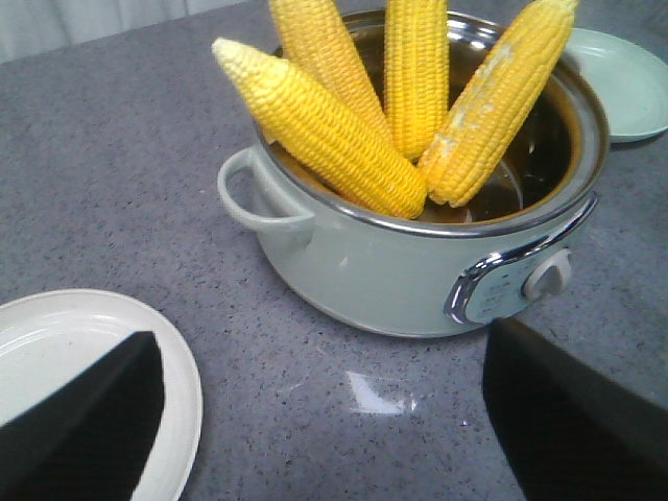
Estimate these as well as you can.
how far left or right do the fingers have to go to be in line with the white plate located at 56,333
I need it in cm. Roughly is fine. To be in line with the white plate located at 56,333, the fingertips should slide 19 cm to the left.
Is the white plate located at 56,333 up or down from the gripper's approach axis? To aim directly at the white plate located at 56,333, the end effector must shift, in its own frame, down.
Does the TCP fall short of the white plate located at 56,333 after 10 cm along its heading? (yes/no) Yes
